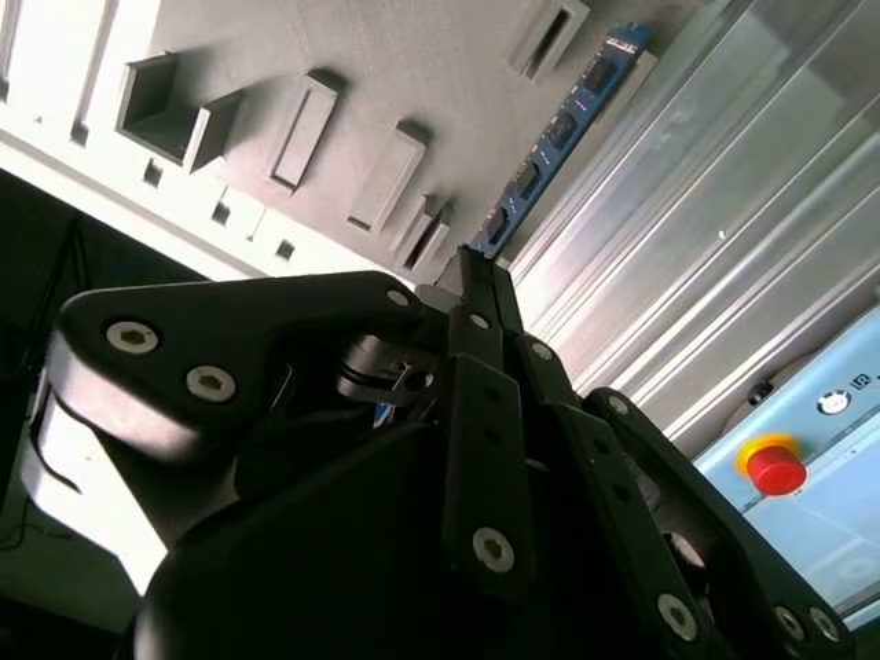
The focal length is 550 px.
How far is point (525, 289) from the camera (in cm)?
31.8
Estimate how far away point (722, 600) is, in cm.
9.3
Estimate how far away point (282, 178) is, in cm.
27.4
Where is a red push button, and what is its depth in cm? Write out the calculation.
Pixel: (777, 473)
Edges: (760, 449), (791, 493)
Apparent span = √((791 − 760)² + (493 − 449)²) = 54 px
True span ≈ 3.1 cm
Depth = focal length × true span / apparent span = 550 × 3.1 / 54 = 31.6 cm
